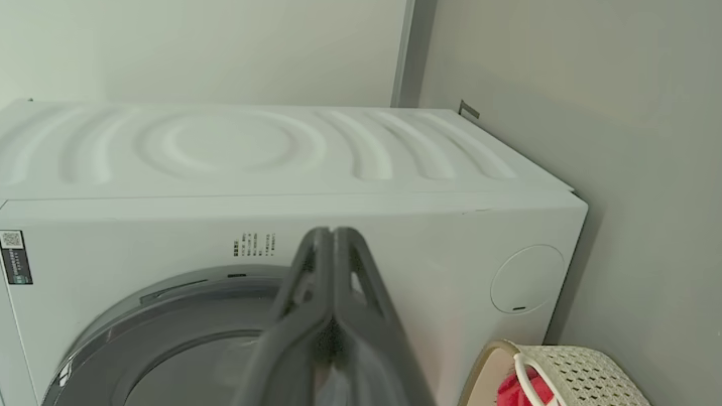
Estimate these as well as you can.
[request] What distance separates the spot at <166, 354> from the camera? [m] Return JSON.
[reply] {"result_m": 0.562}
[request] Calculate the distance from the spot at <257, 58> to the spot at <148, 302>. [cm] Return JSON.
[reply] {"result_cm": 73.5}
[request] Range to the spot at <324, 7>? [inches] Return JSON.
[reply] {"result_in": 44.0}
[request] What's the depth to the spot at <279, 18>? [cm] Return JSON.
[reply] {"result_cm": 109.8}
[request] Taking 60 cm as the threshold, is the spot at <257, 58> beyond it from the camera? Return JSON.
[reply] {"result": true}
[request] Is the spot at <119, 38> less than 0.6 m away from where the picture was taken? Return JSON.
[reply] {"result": false}
